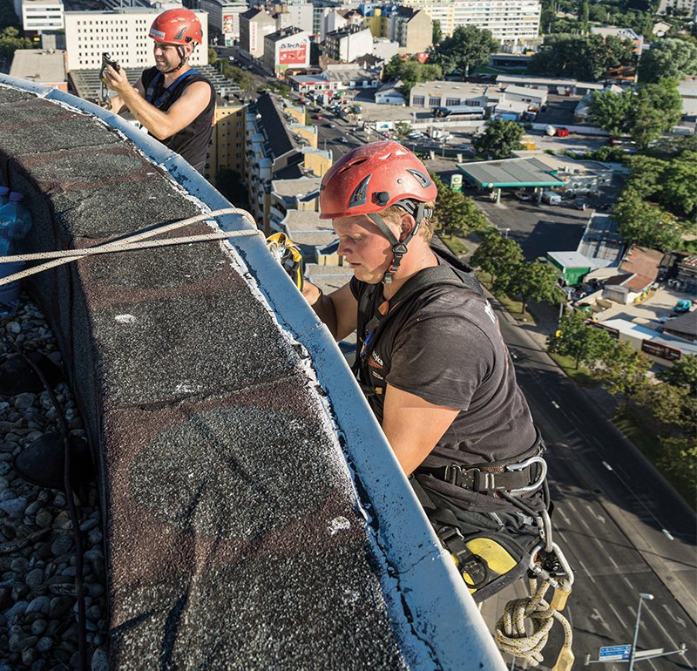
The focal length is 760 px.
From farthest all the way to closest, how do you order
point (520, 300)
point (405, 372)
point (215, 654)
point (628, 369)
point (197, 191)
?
point (520, 300) → point (628, 369) → point (197, 191) → point (405, 372) → point (215, 654)

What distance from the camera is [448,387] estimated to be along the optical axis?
316 centimetres

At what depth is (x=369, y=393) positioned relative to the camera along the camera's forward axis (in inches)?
156

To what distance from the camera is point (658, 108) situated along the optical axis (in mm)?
69062

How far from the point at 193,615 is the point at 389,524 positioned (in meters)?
0.75

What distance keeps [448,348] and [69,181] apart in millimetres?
3484

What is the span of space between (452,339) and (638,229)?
144 ft

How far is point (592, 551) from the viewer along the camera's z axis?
21.3 m

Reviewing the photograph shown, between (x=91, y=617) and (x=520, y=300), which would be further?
(x=520, y=300)

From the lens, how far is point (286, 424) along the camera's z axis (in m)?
3.13

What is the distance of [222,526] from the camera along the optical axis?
264cm

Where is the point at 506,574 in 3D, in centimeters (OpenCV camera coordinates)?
(78, 118, 374)

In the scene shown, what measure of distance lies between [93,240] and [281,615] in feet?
9.68

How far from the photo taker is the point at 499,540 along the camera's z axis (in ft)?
12.2

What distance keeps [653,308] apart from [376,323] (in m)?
37.3

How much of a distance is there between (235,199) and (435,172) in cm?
1778

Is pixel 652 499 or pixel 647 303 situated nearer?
pixel 652 499

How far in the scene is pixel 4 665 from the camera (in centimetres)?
299

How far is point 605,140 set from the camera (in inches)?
2753

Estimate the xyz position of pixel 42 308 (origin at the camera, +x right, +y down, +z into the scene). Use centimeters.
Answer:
(-235, -21, 580)

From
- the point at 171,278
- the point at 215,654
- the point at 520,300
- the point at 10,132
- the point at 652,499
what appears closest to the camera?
the point at 215,654

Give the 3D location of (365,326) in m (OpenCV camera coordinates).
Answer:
(0.09, -0.05, 3.97)

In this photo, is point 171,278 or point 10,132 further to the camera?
point 10,132
